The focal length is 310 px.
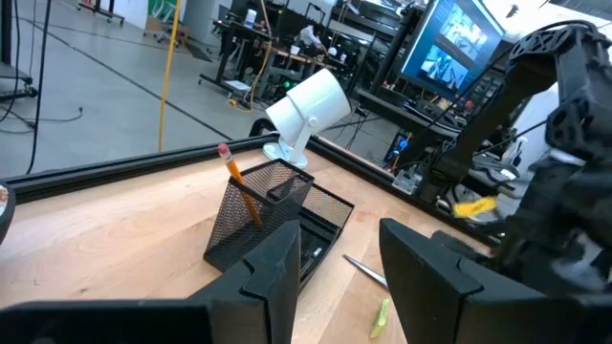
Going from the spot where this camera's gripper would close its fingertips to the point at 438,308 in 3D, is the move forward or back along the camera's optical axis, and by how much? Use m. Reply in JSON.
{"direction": "back", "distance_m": 0.043}

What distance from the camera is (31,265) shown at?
0.238m

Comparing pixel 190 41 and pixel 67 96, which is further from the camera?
pixel 190 41

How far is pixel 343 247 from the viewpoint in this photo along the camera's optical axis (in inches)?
17.32

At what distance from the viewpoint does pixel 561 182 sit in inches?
11.18

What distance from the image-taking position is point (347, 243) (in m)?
0.456

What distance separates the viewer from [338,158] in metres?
0.768

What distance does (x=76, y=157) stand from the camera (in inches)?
67.31

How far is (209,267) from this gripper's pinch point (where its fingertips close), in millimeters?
237

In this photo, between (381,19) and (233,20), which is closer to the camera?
(233,20)

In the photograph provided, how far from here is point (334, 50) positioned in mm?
4084

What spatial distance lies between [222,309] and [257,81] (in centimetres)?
380.4

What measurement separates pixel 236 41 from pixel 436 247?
397.3 centimetres

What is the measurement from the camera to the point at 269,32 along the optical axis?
3464 millimetres

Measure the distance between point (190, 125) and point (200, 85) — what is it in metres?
1.441

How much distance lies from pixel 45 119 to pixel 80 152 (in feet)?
1.446

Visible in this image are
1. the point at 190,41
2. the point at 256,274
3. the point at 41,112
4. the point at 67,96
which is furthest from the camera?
the point at 190,41

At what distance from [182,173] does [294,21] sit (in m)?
3.712

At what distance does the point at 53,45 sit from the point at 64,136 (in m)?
2.170

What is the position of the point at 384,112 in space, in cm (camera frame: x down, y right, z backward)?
(-26.8, 32.5, -131.8)

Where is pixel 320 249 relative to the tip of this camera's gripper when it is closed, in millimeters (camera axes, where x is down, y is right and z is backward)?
(71, 5, -263)

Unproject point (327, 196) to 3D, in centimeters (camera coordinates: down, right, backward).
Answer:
(3.0, 2.7, -44.0)

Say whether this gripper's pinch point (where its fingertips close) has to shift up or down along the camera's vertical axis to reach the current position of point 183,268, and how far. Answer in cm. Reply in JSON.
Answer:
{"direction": "down", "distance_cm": 7.0}

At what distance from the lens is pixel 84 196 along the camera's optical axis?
325 millimetres

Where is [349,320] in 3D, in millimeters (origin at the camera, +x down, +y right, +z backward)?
(150, 42, -318)

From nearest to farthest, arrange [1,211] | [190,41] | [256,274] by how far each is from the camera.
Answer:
[256,274] < [1,211] < [190,41]
